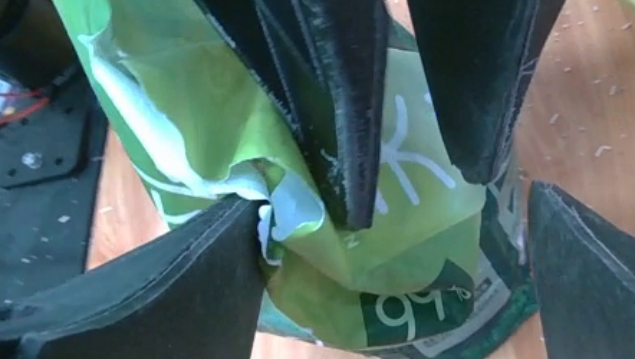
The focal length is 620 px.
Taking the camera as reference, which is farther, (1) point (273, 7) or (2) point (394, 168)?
(2) point (394, 168)

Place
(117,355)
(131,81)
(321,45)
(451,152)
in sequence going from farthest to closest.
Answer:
(451,152)
(131,81)
(321,45)
(117,355)

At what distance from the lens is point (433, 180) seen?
16.2 centimetres

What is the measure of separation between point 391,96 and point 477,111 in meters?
0.03

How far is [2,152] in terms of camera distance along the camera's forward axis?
0.48 meters

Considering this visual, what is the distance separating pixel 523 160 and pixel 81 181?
29.4 cm

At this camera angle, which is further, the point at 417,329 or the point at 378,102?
the point at 417,329

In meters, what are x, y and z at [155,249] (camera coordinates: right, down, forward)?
(-0.026, 0.011, 0.108)

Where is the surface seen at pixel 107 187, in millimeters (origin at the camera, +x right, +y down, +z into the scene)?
(-138, 4, 433)

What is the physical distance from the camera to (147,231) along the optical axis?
1.324 ft

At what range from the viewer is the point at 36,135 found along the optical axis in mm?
466

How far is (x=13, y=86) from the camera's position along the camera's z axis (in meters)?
0.48

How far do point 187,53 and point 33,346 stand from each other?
0.09 m

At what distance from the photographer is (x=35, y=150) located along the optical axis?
461 mm

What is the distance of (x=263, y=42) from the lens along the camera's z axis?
0.14 metres

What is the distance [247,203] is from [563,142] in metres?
0.23

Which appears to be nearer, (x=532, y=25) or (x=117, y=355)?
(x=117, y=355)

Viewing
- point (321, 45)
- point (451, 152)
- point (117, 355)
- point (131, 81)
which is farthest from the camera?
point (451, 152)

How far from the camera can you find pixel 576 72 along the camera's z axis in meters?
0.32

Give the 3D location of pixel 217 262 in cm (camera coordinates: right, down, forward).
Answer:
(-1.7, 1.4, 11.1)

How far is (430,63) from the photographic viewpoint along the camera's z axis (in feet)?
0.49

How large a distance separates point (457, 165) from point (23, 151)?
0.40m

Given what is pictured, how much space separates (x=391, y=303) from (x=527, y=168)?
0.18 meters
